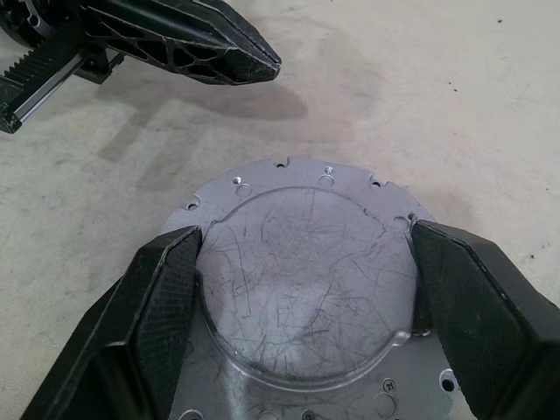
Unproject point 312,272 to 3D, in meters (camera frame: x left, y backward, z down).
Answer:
(-0.010, -0.096, 0.017)

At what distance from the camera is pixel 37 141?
0.487 feet

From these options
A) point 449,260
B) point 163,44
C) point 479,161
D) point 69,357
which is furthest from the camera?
point 479,161

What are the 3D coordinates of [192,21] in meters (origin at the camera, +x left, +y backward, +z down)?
(0.025, -0.104, -0.058)

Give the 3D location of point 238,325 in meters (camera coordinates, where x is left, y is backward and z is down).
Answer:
(0.009, -0.088, 0.029)

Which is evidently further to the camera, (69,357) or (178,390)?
(178,390)

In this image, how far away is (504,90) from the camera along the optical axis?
0.168 m

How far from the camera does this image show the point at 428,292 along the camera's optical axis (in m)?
0.089

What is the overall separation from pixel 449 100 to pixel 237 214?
0.410 feet

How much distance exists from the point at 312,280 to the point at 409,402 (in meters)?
0.036

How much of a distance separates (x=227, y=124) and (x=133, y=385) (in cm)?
11.7

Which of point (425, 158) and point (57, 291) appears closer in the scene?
point (57, 291)

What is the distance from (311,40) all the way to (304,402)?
6.97 inches

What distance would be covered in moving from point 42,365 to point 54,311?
16 millimetres

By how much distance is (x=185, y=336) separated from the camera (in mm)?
85

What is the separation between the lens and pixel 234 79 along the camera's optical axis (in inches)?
4.64

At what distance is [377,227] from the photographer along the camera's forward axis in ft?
0.336

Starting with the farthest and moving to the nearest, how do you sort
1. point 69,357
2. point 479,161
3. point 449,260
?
point 479,161
point 449,260
point 69,357

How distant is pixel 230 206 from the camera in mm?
109

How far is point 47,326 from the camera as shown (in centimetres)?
10.6

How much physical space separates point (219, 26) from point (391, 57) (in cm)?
11.4

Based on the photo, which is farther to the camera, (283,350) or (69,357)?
(283,350)

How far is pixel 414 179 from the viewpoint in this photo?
5.56 inches
